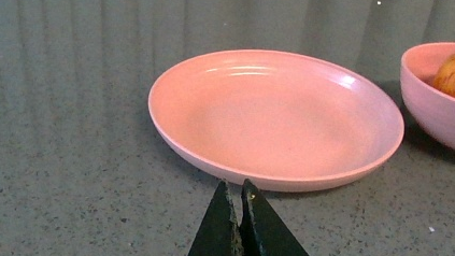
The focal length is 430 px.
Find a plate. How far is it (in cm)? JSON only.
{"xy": [282, 121], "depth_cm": 35.3}
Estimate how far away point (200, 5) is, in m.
0.660
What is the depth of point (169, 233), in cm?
24.9
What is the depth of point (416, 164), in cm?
31.2
